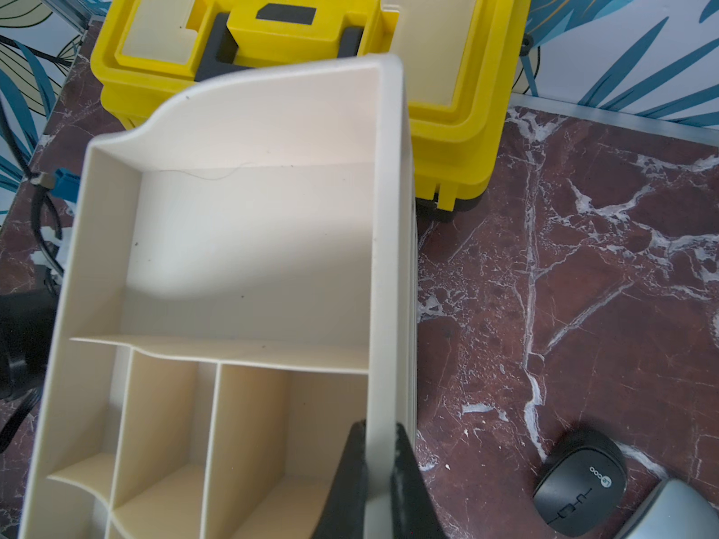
Distance of point 694,437 from the lens? Give it in centimeters.
About 29.1 centimeters.
Measure how far point 610,200 and the organizer @ 231,234 are from each other. Give it in centimeters.
About 40.2 centimeters.
Between the organizer @ 231,234 and point 610,200, which is further from where the shot was taken?
Point 610,200.
how far behind point 671,521, depth-wise, is point 692,108? Give it in centimeters.
About 5.4 centimeters.
Point 214,117 vs point 391,201, which is nearer the lens?
Point 391,201.
